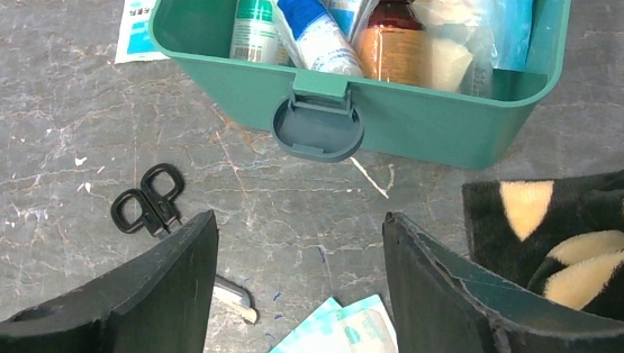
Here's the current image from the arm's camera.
<question>Tell me if the medicine kit at [426, 126] is beyond 60cm from the camera. (yes/no)</question>
<answer>No.</answer>
<question>Not the pixel distance, the real one: how far is the medicine kit at [426, 126] from the spot at pixel [316, 52], in centimetres?</question>
<answer>Roughly 7.6cm.</answer>
<question>Give the depth of the spot at pixel [234, 105] relative to the camera. Give it in centimetres.</question>
<answer>Roughly 32.6cm.</answer>
<question>What distance separates the spot at pixel [236, 111] from the camera, in centimetres?</question>
<answer>Roughly 34.2cm.</answer>
<question>Estimate depth: the spot at pixel [598, 110]. Give it in centimetres.</question>
<answer>Roughly 33.2cm.</answer>
<question>The spot at pixel [316, 52] further away than the spot at pixel [231, 291]? (yes/no)</question>
<answer>No.</answer>
